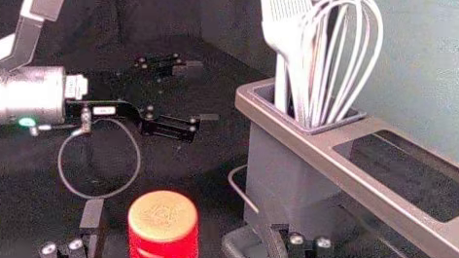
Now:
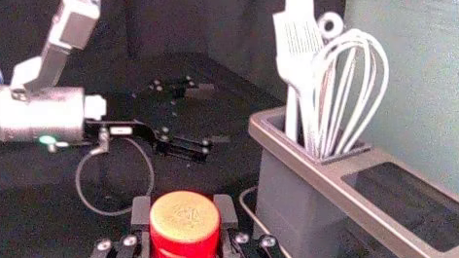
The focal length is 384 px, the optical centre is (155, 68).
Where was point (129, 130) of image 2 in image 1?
[113, 110]
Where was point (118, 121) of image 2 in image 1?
[100, 100]
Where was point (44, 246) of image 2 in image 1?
[27, 233]
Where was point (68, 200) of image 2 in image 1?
[52, 184]
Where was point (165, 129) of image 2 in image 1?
[150, 108]
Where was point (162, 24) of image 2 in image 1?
[154, 7]
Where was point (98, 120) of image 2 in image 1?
[79, 99]
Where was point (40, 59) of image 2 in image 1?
[13, 36]
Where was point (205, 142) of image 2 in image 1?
[192, 120]
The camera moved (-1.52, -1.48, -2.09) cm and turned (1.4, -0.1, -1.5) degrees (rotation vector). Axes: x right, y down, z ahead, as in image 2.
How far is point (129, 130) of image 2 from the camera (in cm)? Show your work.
In image 1: (113, 110)
Lens distortion: small
With the camera's turn undone = (113, 110) rotated by (-1.4, 0.1, 1.5) degrees = (112, 118)
Shift in x = 112 - 129 = -17 px
Pixels from centre = 112 - 155 = -43 px
Depth = (focal length * move right - pixels from centre * move ahead) / shift = (384 * (-1.52) - (-43) * (-2.09)) / (-17) = (-583.68 - 89.87) / (-17) = -673.55 / (-17) = 39.6 cm
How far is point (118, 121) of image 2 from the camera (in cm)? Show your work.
In image 1: (100, 100)
Lens distortion: small
With the camera's turn undone = (100, 100) rotated by (-1.4, 0.1, 1.5) degrees = (100, 108)
Shift in x = 100 - 118 = -18 px
Pixels from centre = 100 - 155 = -55 px
Depth = (focal length * move right - pixels from centre * move ahead) / shift = (384 * (-1.52) - (-55) * (-2.09)) / (-18) = (-583.68 - 114.95) / (-18) = -698.63 / (-18) = 38.8 cm
